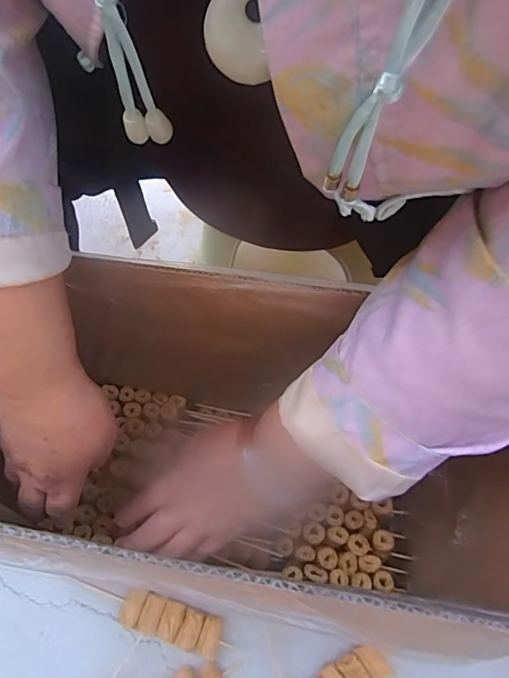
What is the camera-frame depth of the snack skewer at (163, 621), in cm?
51.0
